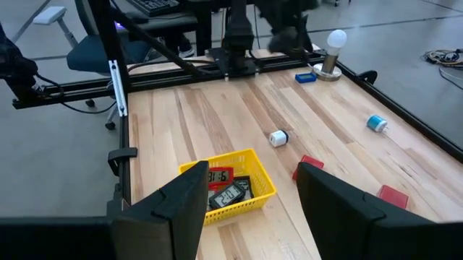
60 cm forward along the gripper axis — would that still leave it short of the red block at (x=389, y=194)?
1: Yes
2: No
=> 2
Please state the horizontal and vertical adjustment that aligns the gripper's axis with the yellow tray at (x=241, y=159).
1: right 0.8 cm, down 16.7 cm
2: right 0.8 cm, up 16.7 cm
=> 1
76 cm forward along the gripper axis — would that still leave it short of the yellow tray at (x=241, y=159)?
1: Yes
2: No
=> 2
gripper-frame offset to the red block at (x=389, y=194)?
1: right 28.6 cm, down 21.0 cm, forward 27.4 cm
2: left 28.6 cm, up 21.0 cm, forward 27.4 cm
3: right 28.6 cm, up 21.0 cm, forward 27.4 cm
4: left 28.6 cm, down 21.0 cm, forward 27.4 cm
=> 1
